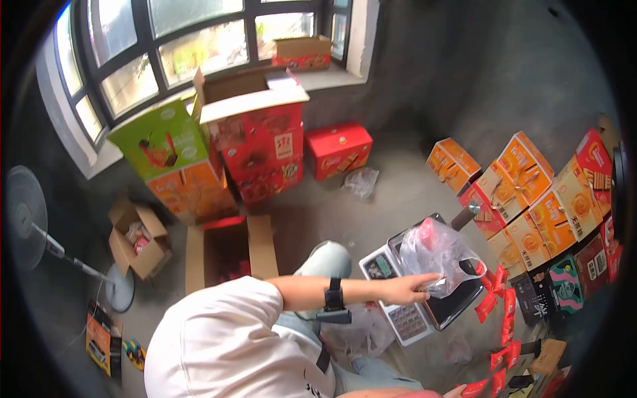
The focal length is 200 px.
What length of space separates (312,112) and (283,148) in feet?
1.402

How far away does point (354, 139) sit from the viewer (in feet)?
4.383

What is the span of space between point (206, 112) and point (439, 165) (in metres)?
1.607

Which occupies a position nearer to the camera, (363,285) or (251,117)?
(363,285)

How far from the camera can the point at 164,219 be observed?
3.394ft

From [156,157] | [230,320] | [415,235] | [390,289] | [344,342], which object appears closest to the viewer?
[230,320]

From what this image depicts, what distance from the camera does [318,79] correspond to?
4.355ft

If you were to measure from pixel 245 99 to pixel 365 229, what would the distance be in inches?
35.41

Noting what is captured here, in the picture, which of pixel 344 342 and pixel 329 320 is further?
pixel 344 342

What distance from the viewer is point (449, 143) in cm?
137.5

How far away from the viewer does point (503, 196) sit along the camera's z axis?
95.8 centimetres

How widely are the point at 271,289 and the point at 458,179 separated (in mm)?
1509

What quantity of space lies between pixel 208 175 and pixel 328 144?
74.1 centimetres

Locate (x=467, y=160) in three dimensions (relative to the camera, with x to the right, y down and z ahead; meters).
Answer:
(1.211, -0.271, 1.299)

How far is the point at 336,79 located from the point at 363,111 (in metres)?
0.314

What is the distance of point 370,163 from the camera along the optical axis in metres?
1.555

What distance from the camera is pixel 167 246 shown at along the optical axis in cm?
94.0

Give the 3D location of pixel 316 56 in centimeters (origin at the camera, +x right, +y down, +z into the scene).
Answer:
(-0.8, -104.2, 129.4)

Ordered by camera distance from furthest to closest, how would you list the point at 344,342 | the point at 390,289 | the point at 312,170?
the point at 312,170
the point at 344,342
the point at 390,289

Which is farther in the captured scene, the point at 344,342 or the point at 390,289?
the point at 344,342

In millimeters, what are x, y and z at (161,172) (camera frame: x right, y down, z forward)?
(-750, -106, 768)

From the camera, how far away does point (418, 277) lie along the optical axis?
14.02 inches

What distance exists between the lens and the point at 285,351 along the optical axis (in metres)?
0.231
